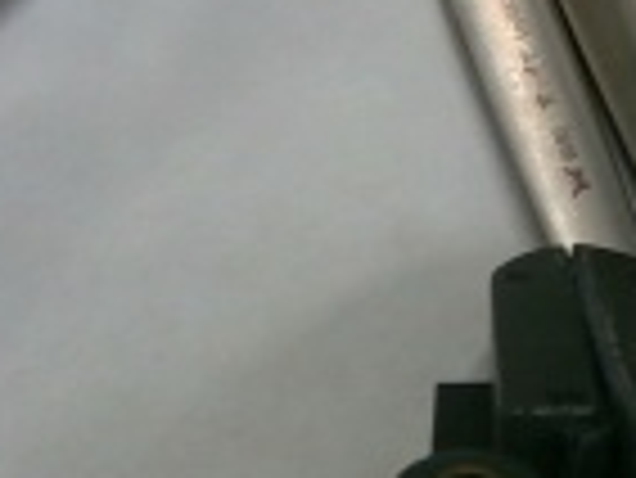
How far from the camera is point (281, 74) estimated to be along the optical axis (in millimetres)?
118

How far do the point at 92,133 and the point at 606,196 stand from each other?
5.8 centimetres

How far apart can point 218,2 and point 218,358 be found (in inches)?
1.68

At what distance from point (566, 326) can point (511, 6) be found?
0.170ft

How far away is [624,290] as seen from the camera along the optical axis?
8.5 centimetres

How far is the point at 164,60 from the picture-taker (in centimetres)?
11.9

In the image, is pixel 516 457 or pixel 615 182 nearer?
pixel 516 457

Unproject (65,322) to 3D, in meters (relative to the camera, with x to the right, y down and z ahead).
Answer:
(-0.026, 0.009, 0.111)

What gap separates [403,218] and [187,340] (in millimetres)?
28

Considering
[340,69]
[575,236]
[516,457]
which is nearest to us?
[516,457]

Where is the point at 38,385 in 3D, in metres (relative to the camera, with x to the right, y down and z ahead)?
(-0.029, 0.016, 0.109)

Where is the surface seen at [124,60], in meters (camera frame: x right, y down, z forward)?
(-0.022, -0.020, 0.119)

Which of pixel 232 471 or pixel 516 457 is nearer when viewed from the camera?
pixel 516 457

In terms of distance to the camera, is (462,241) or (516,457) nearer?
(516,457)

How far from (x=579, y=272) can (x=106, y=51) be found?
6.1cm

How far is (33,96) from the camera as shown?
11.8cm

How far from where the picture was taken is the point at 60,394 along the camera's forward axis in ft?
0.358

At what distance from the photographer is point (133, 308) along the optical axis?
111 mm

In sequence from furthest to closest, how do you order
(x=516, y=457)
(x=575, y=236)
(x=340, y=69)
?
(x=340, y=69)
(x=575, y=236)
(x=516, y=457)

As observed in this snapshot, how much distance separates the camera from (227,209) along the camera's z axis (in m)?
0.114

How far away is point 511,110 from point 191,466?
54mm

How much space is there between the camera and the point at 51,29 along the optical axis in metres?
0.120

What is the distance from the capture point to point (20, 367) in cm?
11.0
